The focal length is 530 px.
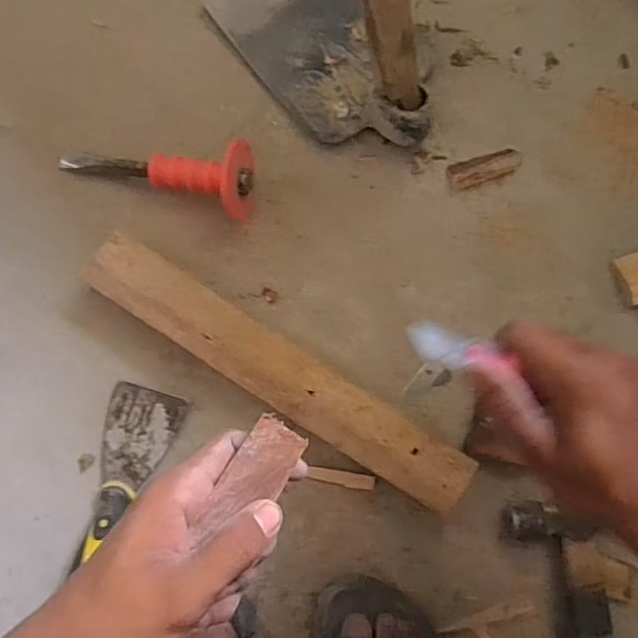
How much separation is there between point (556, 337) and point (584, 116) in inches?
16.17

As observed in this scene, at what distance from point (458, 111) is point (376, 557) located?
1.554 ft

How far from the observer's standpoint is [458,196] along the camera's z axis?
0.565 meters

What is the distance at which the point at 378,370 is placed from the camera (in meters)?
0.540

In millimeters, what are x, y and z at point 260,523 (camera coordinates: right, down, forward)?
(-27, 97, 252)

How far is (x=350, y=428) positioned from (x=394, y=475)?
0.194ft

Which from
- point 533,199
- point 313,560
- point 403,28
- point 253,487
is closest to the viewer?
point 253,487

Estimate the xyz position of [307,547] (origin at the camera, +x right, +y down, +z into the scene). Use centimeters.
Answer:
(-1.0, 22.3, 51.7)

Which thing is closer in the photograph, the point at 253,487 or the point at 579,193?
the point at 253,487

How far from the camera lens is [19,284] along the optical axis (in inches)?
21.12

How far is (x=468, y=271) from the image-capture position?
560 millimetres

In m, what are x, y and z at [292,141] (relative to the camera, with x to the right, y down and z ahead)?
(-0.027, -0.188, 0.567)

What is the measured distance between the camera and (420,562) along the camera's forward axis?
50.6 centimetres

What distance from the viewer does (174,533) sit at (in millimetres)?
243

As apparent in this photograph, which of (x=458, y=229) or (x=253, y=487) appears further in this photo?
(x=458, y=229)

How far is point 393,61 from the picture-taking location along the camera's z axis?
1.542 feet

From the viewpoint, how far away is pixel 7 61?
0.562m

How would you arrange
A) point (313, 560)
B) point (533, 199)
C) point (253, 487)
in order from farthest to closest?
point (533, 199), point (313, 560), point (253, 487)

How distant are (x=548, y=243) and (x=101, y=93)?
19.73 inches

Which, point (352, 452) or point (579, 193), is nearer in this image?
point (352, 452)

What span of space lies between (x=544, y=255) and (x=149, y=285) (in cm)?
40.7

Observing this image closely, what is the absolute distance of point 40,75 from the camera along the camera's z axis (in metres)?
0.565

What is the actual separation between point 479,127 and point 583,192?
134mm
